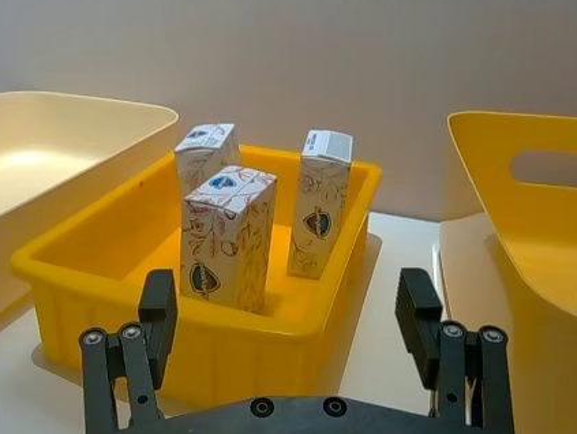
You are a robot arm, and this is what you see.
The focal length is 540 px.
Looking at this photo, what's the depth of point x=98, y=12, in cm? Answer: Looks like 54.2cm.
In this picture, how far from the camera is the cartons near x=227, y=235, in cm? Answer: 29.6cm or so.
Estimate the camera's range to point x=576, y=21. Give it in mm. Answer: I'd estimate 423mm.
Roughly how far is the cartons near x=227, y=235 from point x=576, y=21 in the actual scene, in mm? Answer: My estimate is 333mm.
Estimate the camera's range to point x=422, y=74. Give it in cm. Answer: Point x=422, y=74 sits about 47.4cm away.
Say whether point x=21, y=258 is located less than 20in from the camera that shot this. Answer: Yes.
